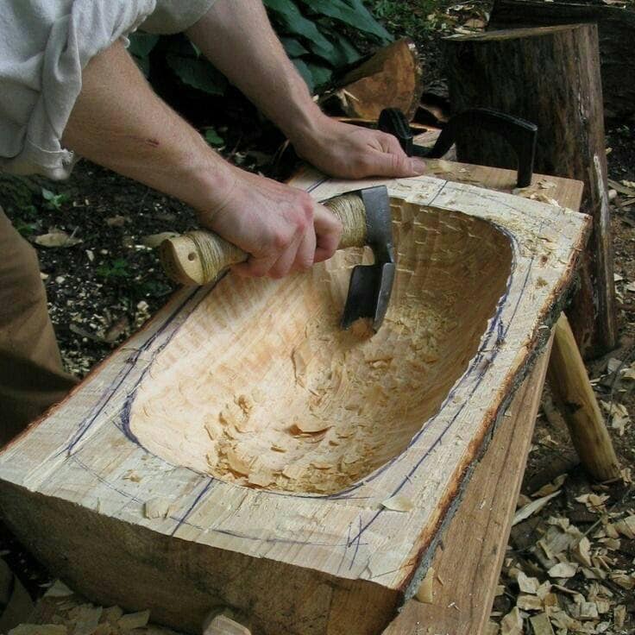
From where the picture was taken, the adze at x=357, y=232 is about 4.6ft away.
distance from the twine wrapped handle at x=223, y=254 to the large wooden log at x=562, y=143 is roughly 2.2ft
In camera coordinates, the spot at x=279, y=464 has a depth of 4.2ft.
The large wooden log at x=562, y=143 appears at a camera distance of 5.6ft.
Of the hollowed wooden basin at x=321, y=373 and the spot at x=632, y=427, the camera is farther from the spot at x=632, y=427.
